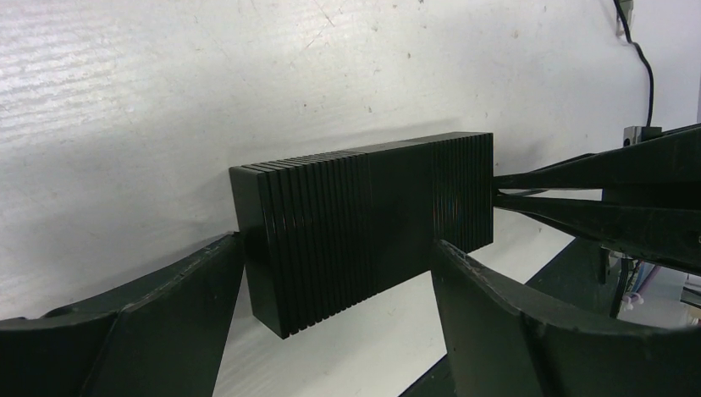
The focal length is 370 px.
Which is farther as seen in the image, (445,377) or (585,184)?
(445,377)

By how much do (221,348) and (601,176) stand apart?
19.2 cm

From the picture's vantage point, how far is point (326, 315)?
153 millimetres

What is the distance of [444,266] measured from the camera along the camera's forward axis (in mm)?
127

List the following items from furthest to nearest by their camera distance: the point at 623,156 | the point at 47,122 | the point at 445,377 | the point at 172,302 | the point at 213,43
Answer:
1. the point at 445,377
2. the point at 623,156
3. the point at 213,43
4. the point at 47,122
5. the point at 172,302

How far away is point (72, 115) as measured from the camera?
114 mm

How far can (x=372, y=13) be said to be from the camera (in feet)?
0.582

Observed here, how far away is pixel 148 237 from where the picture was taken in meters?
0.132

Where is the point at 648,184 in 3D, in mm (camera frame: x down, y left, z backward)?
(-7, -137, -166)

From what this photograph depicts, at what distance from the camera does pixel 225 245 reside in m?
0.130

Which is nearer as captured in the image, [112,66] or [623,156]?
[112,66]

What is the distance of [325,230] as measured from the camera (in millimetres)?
148

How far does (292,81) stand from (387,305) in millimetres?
131

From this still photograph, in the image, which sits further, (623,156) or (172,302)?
(623,156)

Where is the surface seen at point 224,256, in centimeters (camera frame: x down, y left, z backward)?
(2.0, 4.4, -12.8)

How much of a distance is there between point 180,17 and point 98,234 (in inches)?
3.17

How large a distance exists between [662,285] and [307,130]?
66.3 centimetres

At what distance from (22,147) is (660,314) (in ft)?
2.592

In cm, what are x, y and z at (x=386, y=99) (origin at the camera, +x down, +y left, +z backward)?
(-5.1, -1.9, -19.0)

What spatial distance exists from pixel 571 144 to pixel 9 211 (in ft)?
1.209

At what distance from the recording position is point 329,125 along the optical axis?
0.563 feet

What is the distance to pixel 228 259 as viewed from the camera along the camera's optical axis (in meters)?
0.130

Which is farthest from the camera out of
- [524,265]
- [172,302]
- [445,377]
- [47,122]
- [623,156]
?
[524,265]
